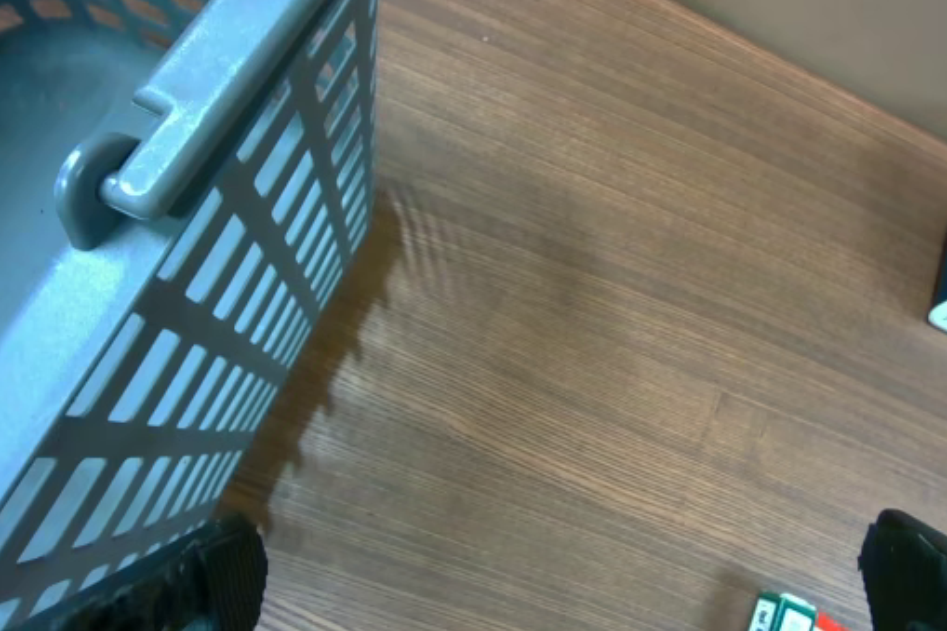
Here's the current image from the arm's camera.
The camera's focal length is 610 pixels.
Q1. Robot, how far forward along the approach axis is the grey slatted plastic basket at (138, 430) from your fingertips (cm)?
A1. 7.1 cm

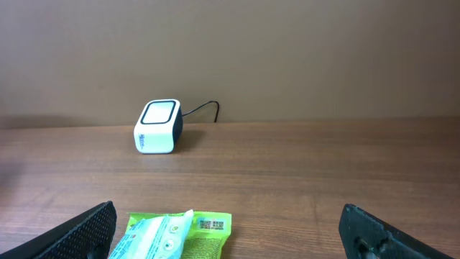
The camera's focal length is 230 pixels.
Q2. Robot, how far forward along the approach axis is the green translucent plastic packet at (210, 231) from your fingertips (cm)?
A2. 14.3 cm

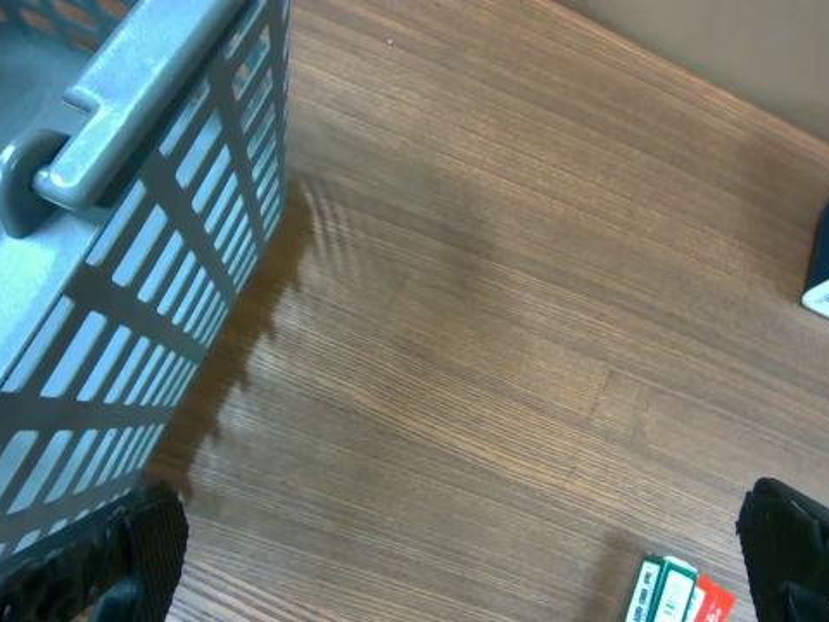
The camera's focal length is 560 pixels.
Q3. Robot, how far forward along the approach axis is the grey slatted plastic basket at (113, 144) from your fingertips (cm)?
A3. 5.1 cm

